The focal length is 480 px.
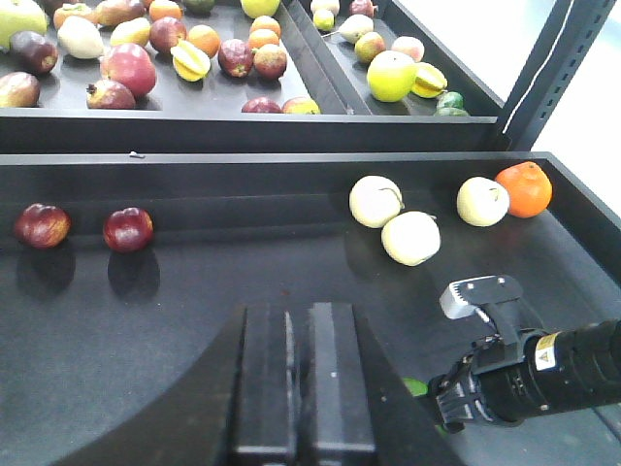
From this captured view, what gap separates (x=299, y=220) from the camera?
776mm

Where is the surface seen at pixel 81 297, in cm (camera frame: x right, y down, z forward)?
(-27.1, 10.8, 60.1)

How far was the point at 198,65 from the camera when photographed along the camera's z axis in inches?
39.58

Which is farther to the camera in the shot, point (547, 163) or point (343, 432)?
point (547, 163)

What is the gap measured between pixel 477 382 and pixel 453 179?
1.771 ft

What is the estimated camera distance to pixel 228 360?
9.2 centimetres

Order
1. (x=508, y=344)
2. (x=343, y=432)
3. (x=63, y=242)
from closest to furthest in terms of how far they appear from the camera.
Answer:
(x=343, y=432) → (x=508, y=344) → (x=63, y=242)

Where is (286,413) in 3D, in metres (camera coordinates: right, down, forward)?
(-0.002, 0.033, 0.079)

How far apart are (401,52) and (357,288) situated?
2.108 ft

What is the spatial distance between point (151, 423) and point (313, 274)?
629mm

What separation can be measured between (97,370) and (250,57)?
0.75 meters

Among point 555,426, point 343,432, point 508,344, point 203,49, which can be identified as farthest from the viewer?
point 203,49

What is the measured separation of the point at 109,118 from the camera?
0.76 meters

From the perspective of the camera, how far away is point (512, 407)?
40.3 centimetres

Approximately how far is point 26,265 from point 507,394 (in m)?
0.58

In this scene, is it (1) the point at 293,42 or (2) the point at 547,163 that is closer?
(2) the point at 547,163

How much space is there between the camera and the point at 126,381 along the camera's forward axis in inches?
20.91

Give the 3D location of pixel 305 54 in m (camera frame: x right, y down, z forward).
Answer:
(0.014, -0.382, 1.169)

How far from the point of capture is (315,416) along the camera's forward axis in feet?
0.26

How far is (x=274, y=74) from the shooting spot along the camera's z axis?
1.07m

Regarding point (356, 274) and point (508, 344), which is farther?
point (356, 274)

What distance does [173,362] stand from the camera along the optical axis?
557 mm

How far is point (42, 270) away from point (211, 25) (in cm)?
87.3
